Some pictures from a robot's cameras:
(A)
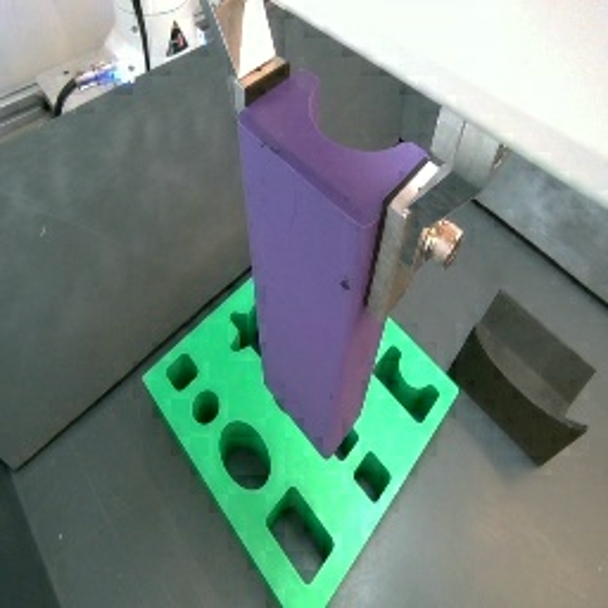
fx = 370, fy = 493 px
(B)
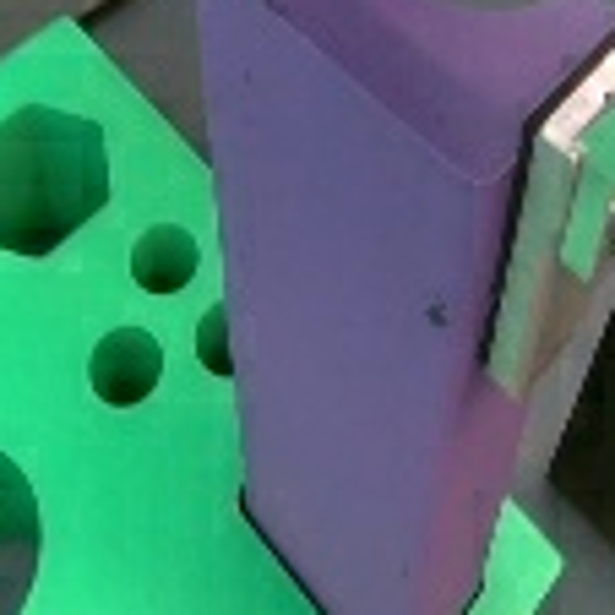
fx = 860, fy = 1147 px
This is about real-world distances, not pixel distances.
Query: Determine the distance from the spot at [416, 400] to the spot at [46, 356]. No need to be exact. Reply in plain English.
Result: Somewhere around 15 centimeters.
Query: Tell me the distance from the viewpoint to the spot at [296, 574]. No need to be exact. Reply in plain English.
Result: It's 22 centimeters away.
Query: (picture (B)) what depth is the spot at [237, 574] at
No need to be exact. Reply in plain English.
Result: 22 centimeters.
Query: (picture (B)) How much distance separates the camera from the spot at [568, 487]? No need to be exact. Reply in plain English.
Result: Roughly 28 centimeters from the viewpoint.
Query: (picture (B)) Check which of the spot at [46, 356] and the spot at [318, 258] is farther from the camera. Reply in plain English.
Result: The farther one is the spot at [46, 356].
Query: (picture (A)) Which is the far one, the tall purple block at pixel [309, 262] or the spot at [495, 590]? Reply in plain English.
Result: The spot at [495, 590] is deeper.
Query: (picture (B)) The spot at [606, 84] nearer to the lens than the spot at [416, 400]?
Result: Yes
